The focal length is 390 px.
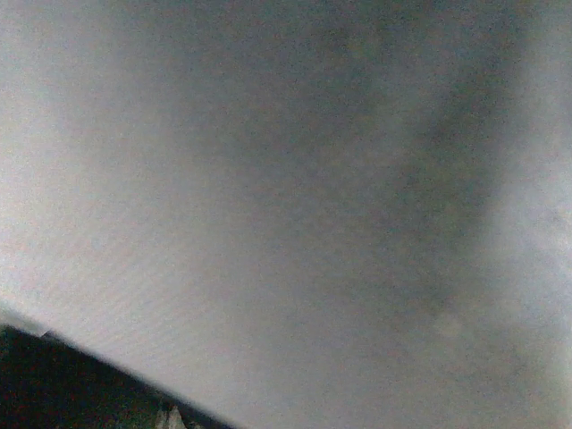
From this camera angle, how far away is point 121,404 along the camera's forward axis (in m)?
0.048

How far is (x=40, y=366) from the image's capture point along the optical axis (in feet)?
0.108

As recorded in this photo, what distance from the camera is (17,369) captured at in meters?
0.032

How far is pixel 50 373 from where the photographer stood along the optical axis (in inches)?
1.35

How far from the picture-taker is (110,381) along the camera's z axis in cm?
4.6
